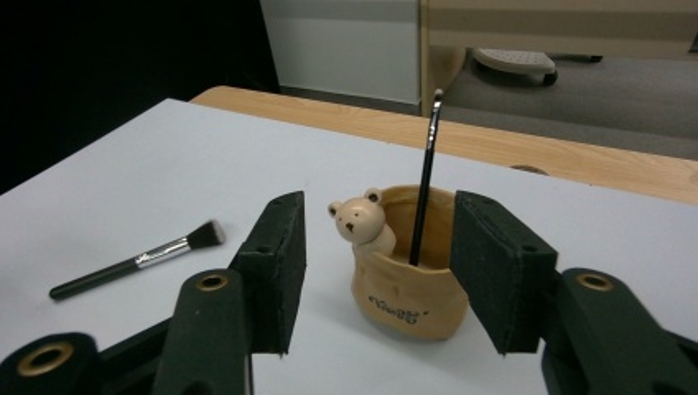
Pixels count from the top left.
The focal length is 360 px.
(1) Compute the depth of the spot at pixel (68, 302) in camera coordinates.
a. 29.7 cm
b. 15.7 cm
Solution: a
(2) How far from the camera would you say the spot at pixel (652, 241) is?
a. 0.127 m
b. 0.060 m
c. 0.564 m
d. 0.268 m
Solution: d
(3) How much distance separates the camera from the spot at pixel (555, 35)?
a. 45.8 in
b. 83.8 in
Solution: a
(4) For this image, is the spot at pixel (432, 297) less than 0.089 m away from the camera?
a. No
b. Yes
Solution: a
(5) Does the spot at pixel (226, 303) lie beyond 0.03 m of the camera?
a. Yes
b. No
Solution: a
